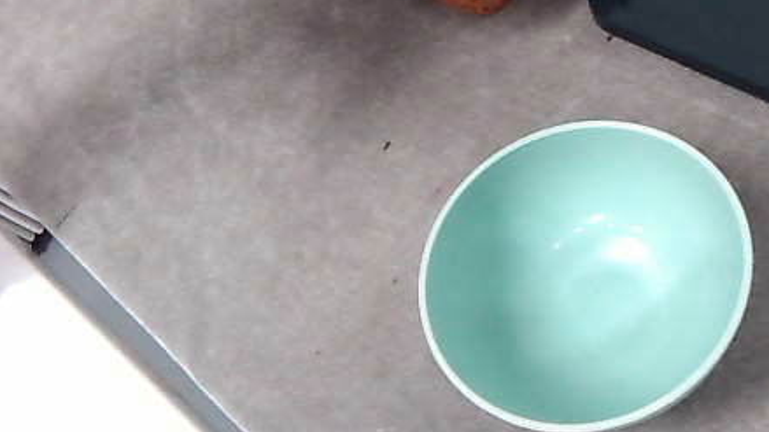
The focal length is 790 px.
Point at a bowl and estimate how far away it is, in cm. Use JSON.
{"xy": [587, 275], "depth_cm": 33.5}
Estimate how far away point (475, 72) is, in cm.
40.2
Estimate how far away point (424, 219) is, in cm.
38.0
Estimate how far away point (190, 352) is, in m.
0.40
